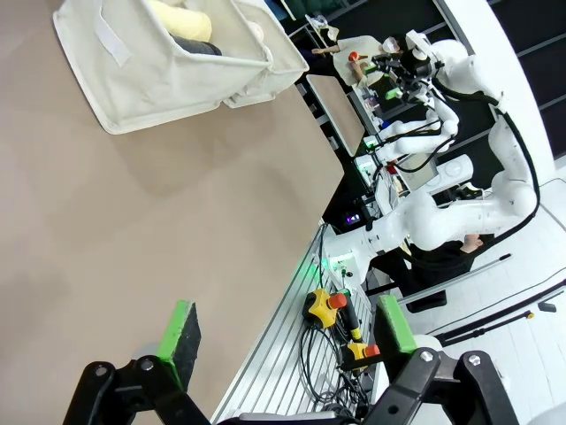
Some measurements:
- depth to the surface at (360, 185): 193.9 cm
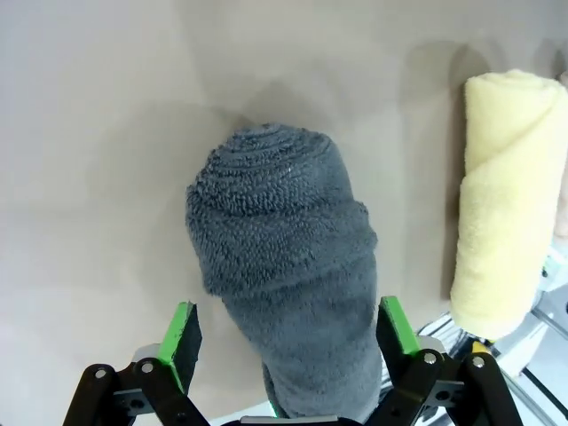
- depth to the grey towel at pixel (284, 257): 11.8 cm
